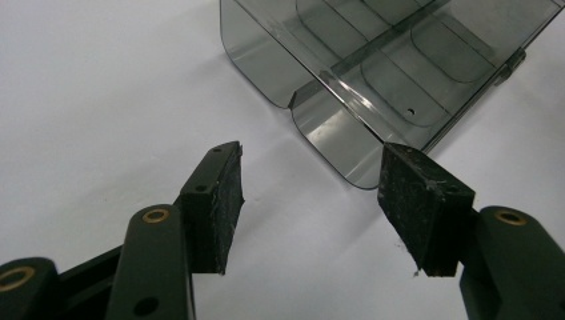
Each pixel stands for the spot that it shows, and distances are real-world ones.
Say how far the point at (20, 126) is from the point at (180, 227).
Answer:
13 centimetres or so.
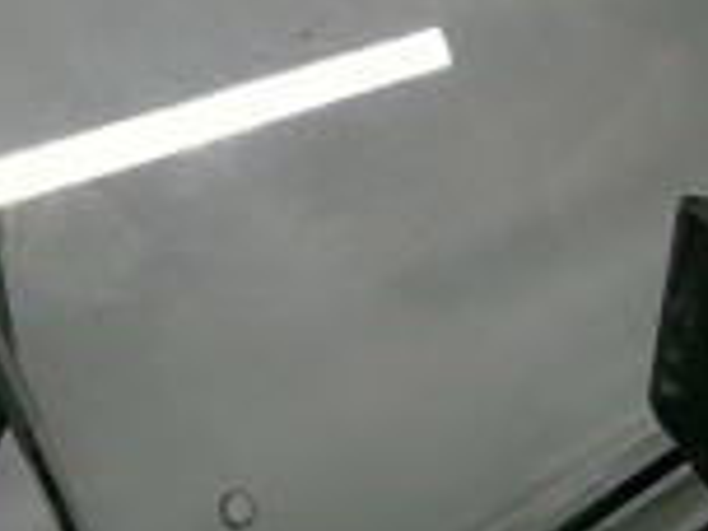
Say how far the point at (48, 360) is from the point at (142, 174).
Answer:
3 centimetres or so.
